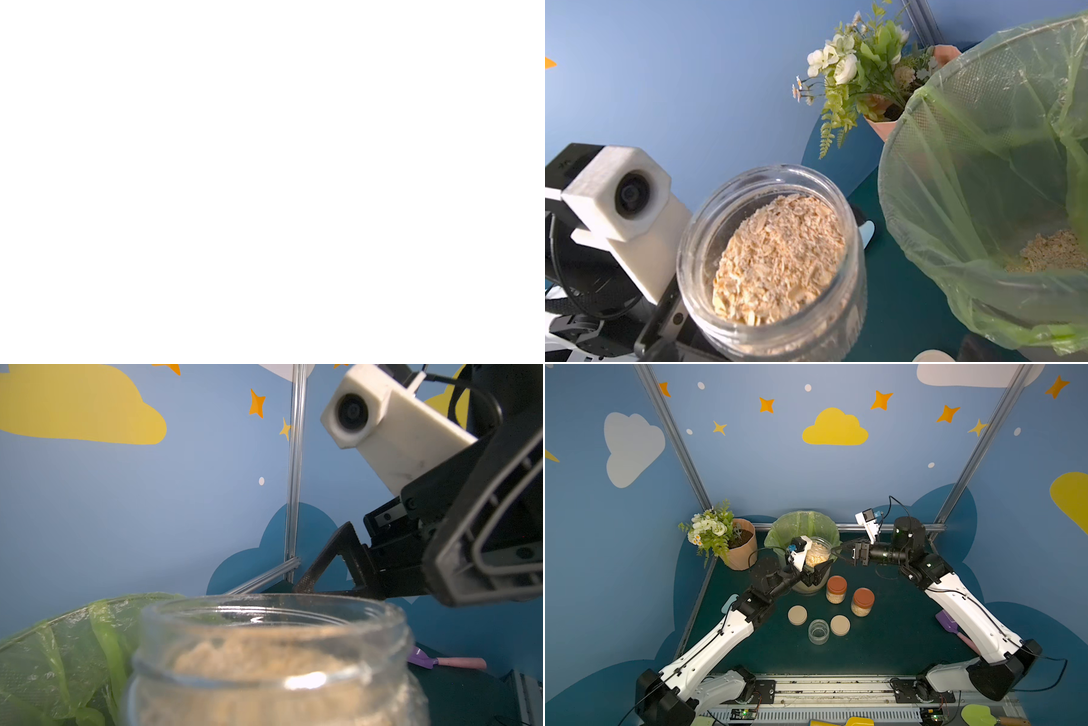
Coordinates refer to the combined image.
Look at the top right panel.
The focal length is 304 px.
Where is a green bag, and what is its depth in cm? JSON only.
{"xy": [1081, 116], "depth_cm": 31.1}
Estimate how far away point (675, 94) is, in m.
0.604
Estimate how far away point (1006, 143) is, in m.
0.373
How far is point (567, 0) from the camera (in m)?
0.497
